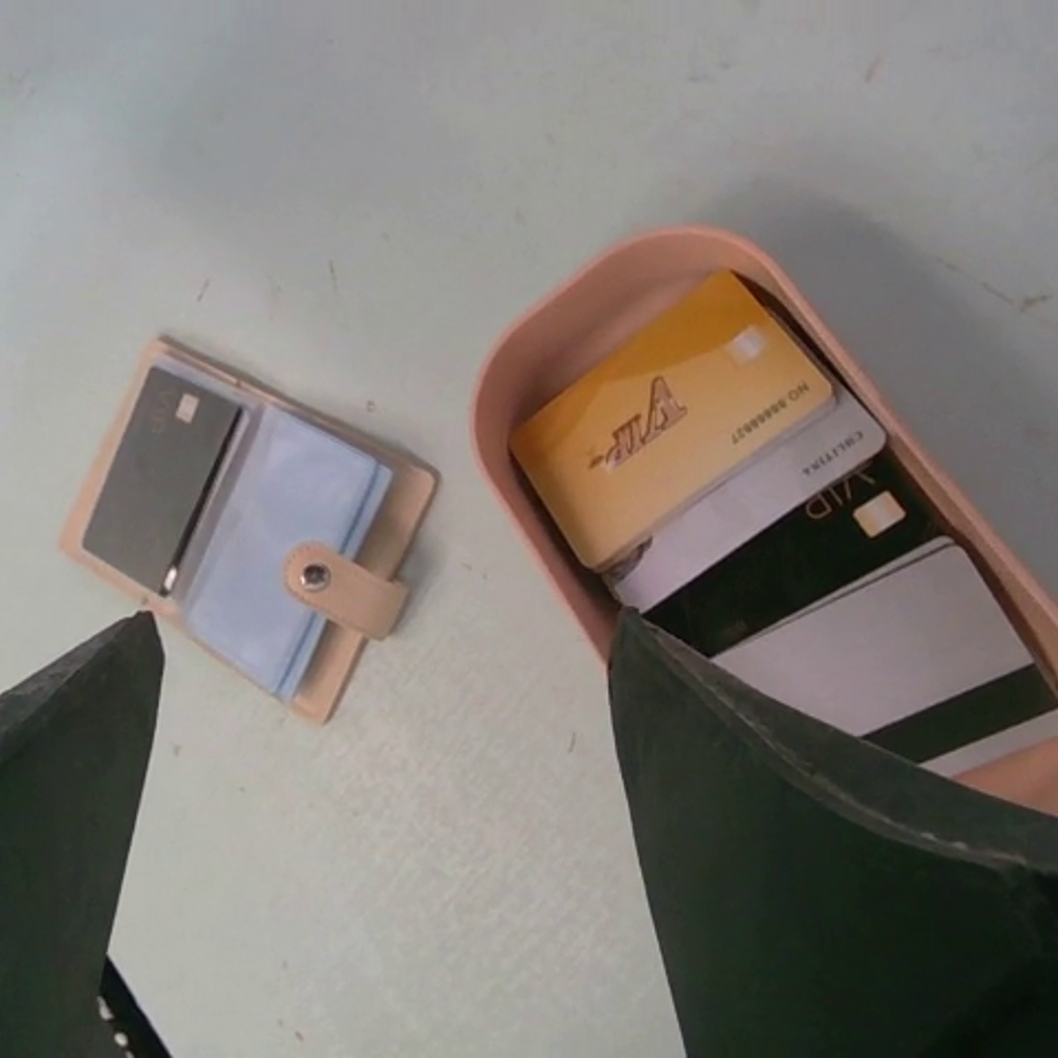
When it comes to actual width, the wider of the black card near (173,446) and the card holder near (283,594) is the card holder.
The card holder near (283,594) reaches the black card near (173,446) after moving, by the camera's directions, 5.1 cm left, 5.9 cm up and 3.9 cm forward.
